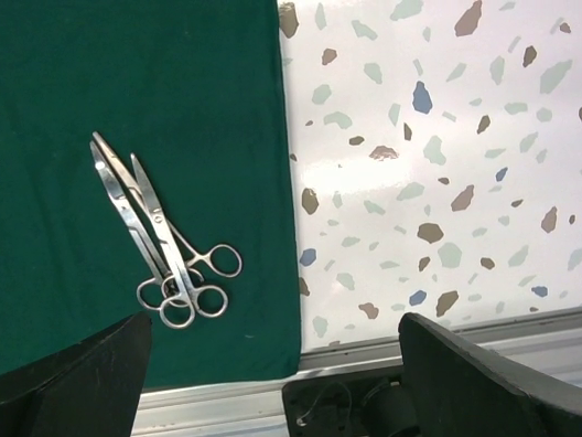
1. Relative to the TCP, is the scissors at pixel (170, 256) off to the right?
No
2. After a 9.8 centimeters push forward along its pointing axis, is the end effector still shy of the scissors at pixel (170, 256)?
Yes
